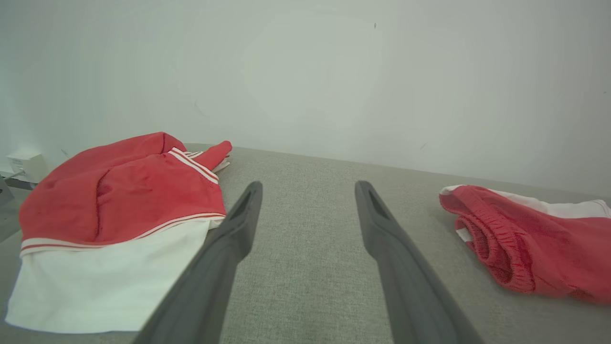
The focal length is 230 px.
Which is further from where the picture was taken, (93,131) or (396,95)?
(93,131)

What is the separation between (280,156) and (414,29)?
15.23 inches

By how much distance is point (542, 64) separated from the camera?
479mm

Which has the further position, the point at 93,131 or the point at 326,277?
the point at 93,131

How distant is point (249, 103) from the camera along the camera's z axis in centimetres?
57.0

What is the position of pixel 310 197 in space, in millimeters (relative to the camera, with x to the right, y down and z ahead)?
(3, 19, 309)

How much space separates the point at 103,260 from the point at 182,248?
2.24 inches

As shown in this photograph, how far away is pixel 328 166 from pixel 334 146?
21.0cm

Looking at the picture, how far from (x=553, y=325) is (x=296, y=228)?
0.817 feet

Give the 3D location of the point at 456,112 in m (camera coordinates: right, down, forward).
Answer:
(0.351, -0.168, 0.542)

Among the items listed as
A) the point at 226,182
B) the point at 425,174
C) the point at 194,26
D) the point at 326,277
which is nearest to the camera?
the point at 326,277

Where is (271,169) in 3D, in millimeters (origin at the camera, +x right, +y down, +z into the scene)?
(-58, -22, 371)

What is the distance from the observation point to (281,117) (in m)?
0.579

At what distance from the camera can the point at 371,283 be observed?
207 mm

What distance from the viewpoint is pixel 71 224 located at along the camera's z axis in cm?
19.5

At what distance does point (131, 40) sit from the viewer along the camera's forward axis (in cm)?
52.2

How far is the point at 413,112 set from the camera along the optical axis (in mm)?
549

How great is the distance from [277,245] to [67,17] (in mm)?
766

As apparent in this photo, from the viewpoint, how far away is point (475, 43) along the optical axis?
0.474 metres

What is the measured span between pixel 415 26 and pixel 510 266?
48.1cm

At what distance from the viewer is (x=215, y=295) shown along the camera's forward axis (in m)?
0.064

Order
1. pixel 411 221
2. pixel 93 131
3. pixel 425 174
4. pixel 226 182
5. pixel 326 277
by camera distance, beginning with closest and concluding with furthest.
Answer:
pixel 326 277 → pixel 411 221 → pixel 226 182 → pixel 425 174 → pixel 93 131

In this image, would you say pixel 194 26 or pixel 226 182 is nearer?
pixel 226 182
